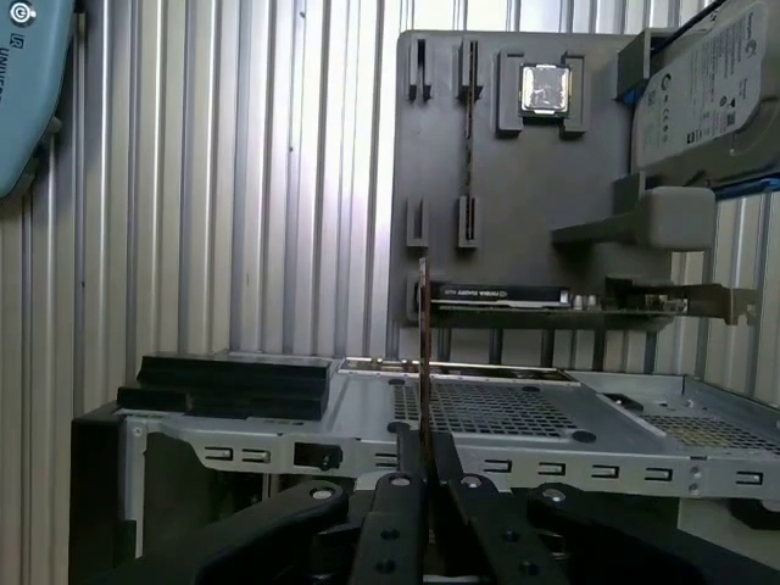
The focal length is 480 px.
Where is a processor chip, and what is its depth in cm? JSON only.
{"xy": [545, 82], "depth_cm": 33.4}
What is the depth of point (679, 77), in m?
0.290
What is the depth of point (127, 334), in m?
0.357
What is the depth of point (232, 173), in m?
0.352
